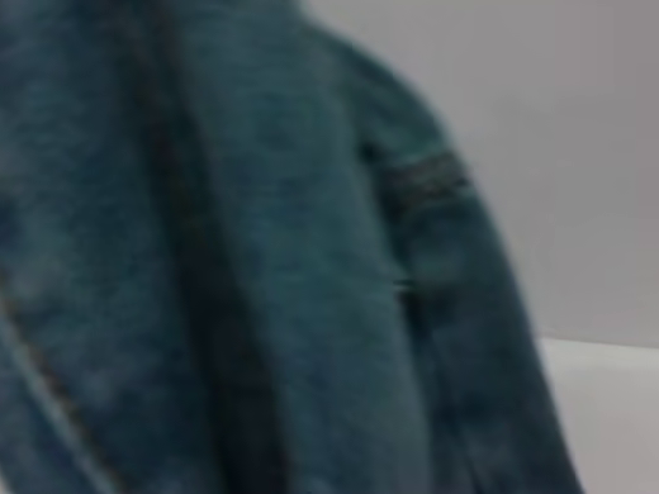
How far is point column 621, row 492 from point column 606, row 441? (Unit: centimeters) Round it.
3 cm
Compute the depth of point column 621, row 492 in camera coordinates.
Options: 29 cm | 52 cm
29 cm
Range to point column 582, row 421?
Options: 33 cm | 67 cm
33 cm
